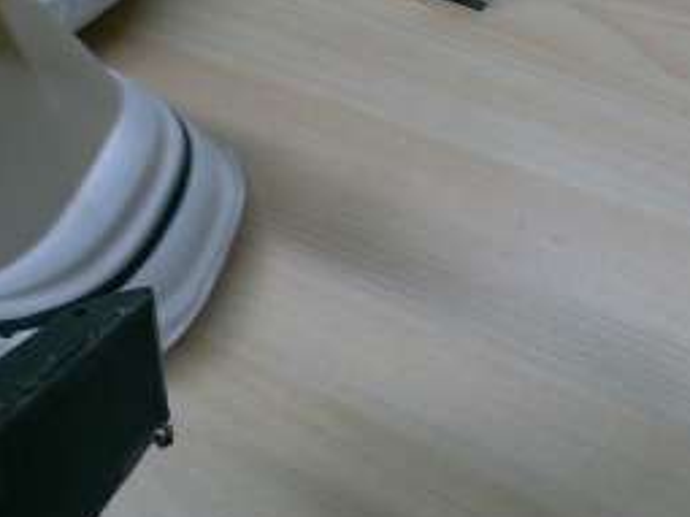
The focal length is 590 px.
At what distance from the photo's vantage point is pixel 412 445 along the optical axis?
0.134 meters

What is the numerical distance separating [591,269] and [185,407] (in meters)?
0.108

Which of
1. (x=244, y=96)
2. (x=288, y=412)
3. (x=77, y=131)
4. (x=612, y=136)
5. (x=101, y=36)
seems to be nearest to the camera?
(x=77, y=131)

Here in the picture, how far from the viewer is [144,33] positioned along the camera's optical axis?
0.207m

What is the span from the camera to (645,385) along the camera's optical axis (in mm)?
133

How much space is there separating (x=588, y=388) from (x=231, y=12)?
0.168 m

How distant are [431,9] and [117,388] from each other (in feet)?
0.547

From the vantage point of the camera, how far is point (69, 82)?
117 millimetres

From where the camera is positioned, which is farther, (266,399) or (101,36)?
(101,36)

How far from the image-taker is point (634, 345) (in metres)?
0.138

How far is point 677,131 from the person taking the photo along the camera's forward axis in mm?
165

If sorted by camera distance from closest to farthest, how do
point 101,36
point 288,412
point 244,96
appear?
point 288,412, point 244,96, point 101,36

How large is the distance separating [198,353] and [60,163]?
5.7 centimetres

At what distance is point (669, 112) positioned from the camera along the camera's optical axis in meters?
0.168

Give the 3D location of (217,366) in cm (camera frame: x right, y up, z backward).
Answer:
(-3.1, -2.7, -14.9)

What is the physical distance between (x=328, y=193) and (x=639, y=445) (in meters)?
0.102

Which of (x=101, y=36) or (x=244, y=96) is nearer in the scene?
(x=244, y=96)

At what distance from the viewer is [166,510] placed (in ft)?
0.441

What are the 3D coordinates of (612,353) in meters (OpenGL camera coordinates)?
(0.065, -0.023, -0.138)

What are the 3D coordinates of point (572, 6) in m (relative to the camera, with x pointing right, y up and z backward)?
(0.076, 0.084, -0.192)

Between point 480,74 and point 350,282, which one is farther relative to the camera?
point 480,74

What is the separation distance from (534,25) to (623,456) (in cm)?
13.6

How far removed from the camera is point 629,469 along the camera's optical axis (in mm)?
125
